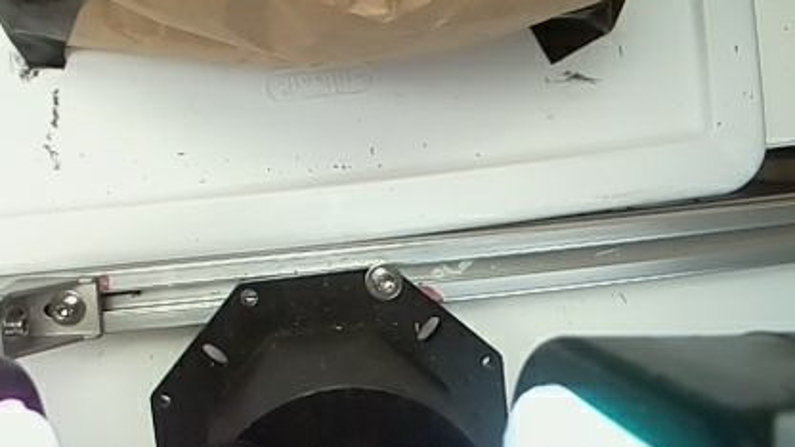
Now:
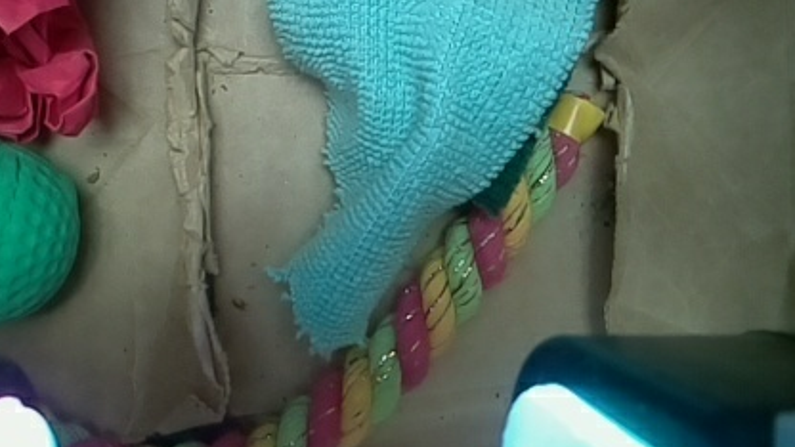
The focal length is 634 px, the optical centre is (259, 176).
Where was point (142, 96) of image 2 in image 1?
out of view
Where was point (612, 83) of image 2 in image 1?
out of view
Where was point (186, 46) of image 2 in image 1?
out of view
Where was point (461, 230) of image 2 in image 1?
out of view
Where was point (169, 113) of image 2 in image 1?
out of view
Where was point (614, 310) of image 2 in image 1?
out of view
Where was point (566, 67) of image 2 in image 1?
out of view
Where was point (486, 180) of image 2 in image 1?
out of view
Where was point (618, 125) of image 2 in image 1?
out of view
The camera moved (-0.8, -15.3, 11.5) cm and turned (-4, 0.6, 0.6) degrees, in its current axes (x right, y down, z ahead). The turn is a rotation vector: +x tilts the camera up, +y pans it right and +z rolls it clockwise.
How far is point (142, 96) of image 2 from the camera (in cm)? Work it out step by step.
In image 1: out of view, so can't triangulate
Depth by eye: about 16.0 cm
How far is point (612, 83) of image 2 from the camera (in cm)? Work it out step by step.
In image 1: out of view, so can't triangulate
Depth by eye: about 15.8 cm
